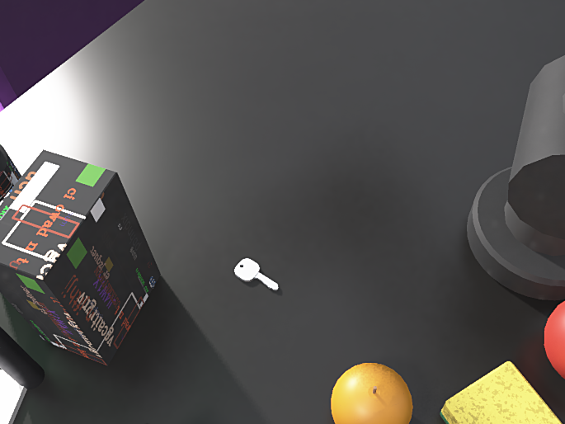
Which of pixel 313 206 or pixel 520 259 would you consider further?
pixel 313 206

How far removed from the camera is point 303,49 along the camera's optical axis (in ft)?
2.531

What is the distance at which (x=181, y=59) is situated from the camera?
77.0cm

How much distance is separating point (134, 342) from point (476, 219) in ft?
1.089

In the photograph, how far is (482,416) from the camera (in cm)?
47.9

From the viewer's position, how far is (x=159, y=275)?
0.596 m

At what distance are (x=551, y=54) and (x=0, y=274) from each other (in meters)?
0.650

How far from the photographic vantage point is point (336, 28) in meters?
0.791

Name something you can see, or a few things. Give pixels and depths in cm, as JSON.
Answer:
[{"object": "key", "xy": [252, 273], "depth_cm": 59.1}, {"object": "box", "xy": [68, 255], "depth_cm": 44.1}]

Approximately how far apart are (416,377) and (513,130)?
30.9 centimetres

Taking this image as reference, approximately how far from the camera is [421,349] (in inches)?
21.41

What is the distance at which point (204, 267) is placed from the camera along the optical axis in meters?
0.601

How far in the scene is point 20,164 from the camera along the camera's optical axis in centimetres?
68.6

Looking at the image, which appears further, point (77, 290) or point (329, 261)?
point (329, 261)

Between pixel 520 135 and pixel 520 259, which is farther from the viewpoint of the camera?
pixel 520 259

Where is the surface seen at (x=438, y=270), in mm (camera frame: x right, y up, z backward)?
(148, -55, -587)

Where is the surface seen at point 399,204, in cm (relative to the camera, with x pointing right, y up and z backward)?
(11.9, 0.7, -63.2)

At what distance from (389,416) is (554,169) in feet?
0.711
